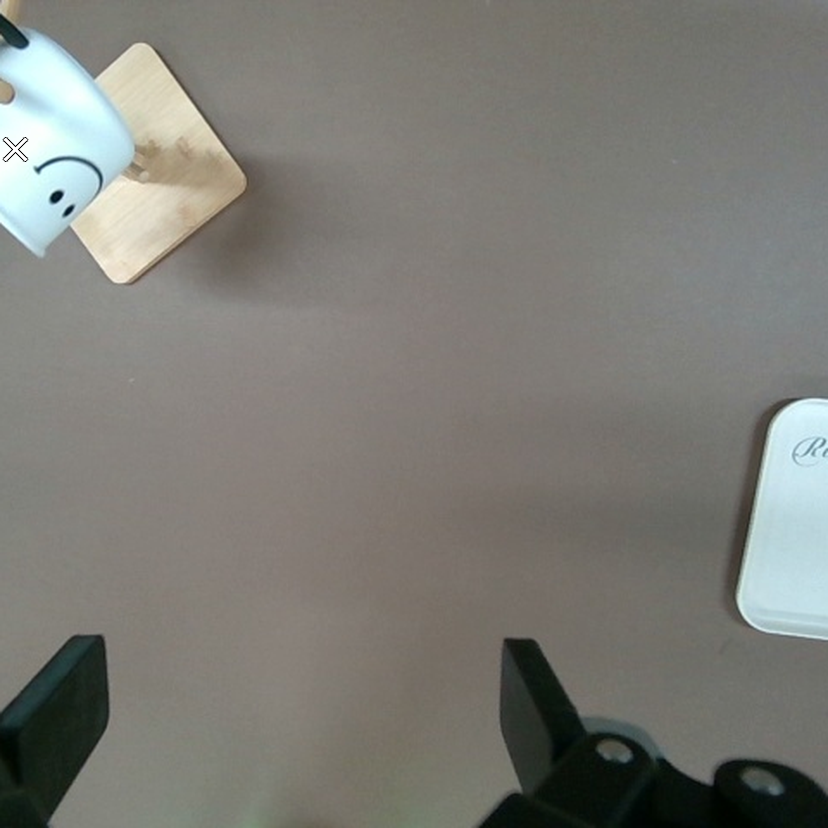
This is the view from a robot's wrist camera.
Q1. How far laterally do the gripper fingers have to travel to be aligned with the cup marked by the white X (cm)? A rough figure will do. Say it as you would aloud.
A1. Left by sixteen centimetres

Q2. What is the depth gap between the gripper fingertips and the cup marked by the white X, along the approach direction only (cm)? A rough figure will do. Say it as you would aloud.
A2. Nineteen centimetres

